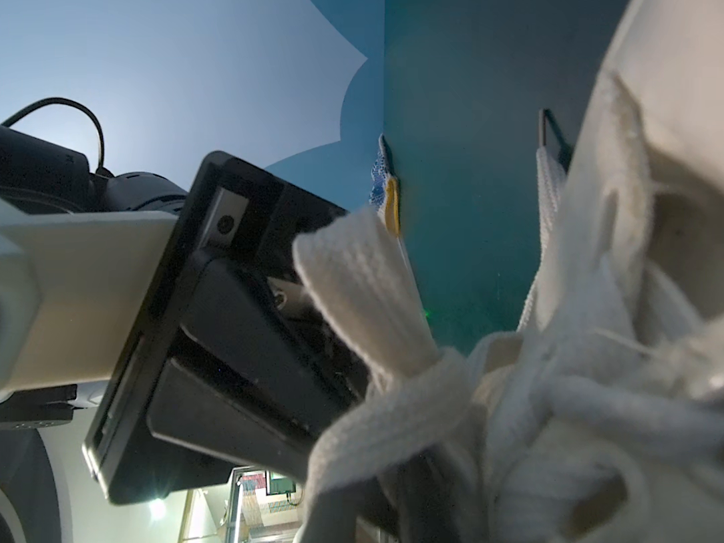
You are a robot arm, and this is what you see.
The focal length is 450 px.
The 3D distance between the spot at 237,412 and the spot at 523,123 comes to 0.164 metres.
When the spot at 373,428 and the spot at 543,4 are compared by camera distance, the farther is the spot at 543,4.
Between the spot at 237,412 and the spot at 523,123, the more distant from the lens is the spot at 523,123.
The spot at 421,194 is more remote from the camera than the spot at 153,269 by 0.288 metres.
The vector from the spot at 153,269 to the spot at 165,455 has a length of 0.049 metres.
The 3D distance between the spot at 421,194 and the spot at 543,4 comes to 0.252 metres.
The photo places the spot at 165,455 at a depth of 0.135 metres.
